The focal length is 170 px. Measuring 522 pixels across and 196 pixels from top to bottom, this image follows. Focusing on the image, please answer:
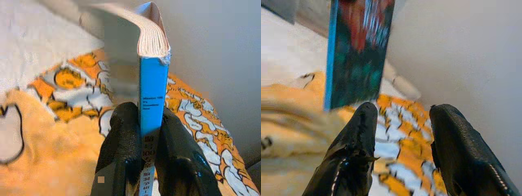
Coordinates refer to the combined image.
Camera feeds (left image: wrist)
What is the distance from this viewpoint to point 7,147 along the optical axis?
11.57 inches

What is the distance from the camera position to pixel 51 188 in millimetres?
227

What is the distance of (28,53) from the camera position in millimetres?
611

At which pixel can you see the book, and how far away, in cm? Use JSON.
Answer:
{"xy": [153, 95], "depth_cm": 6.7}

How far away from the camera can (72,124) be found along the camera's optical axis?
1.415 ft

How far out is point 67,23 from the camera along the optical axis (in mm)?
1064

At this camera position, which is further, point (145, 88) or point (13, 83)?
point (13, 83)

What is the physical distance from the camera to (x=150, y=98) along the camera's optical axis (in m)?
0.068

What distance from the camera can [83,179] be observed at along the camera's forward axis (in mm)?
249

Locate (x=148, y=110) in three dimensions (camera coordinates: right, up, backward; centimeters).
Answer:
(0.7, -0.5, -7.0)

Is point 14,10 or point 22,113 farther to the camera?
point 14,10

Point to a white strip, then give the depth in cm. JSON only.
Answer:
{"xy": [147, 157], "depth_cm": 8.4}

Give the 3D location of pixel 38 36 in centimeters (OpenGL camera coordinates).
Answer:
(-42.2, 28.2, -74.7)

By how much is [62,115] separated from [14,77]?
20.1cm

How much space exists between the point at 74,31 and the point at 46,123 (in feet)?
2.749

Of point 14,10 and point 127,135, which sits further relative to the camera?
point 14,10

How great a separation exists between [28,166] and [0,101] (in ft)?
0.731

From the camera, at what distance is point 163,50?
0.064 metres

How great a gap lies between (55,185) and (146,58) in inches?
9.60
